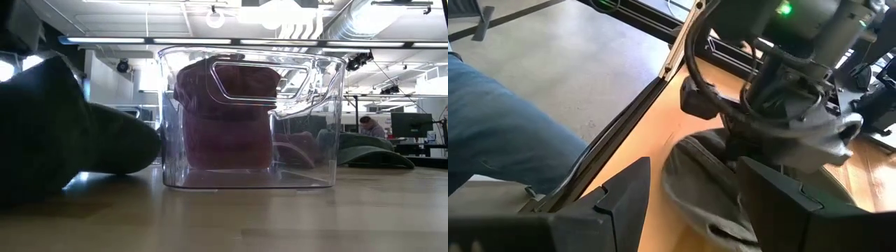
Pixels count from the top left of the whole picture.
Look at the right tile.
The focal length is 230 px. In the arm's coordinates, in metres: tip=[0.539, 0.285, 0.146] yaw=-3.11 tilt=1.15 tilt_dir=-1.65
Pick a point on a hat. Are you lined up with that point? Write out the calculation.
Hat: pixel (728, 182)
Where the gripper would land if lowered vertically: (654, 248)
Error right in the picture ≈ 0.076 m
Error up in the picture ≈ 0.069 m
Picture right, in the arm's axes = (cos(yaw), sin(yaw)) = (cos(-3.11), sin(-3.11)) = (-1.000, -0.032)
Picture up, in the arm's axes = (-sin(yaw), cos(yaw)) = (0.032, -1.000)
Move = error right · picture right + error up · picture up = 0.076 · (-1.000, -0.032) + 0.069 · (0.032, -1.000) = (-0.074, -0.071) m
New position = tip + move = (0.539, 0.285) + (-0.074, -0.071) = (0.465, 0.214) m
Length of the move = √((-0.074)² + (-0.071)²) = 0.103 m
Lined up (within 0.02 m)? 0.103 ≥ 0.02, so no
